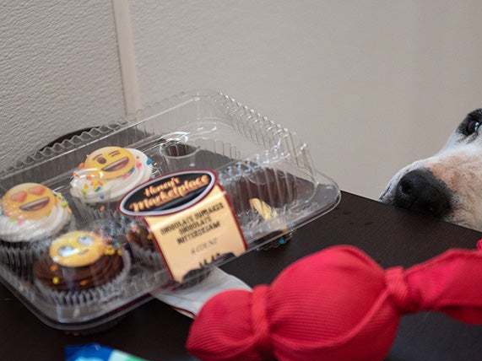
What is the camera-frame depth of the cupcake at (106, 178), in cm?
70.5
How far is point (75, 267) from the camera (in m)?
0.60
